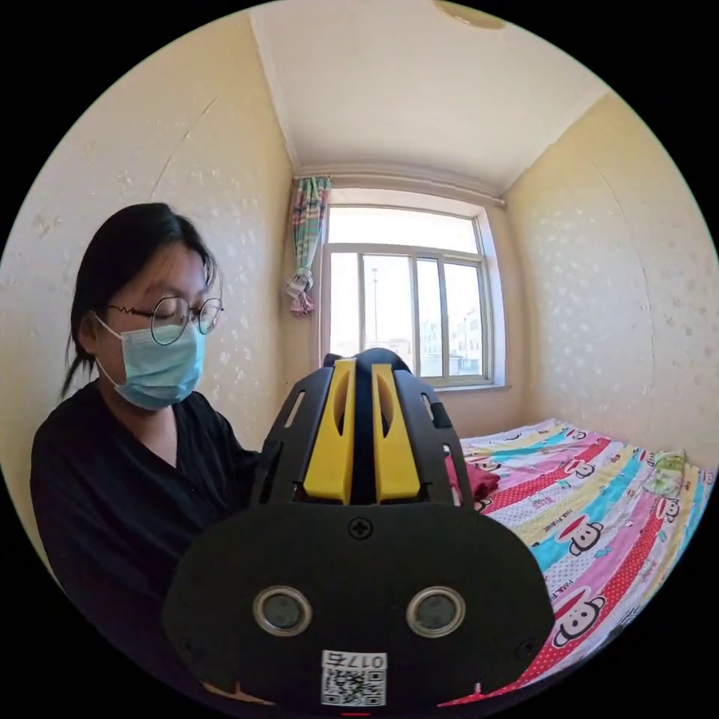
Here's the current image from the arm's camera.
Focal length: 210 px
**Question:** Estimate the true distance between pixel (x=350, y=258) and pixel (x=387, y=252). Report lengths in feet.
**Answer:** 1.3 ft

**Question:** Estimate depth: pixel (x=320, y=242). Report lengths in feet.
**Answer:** 5.9 ft

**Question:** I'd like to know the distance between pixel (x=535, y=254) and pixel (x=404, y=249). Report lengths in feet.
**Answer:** 4.6 ft

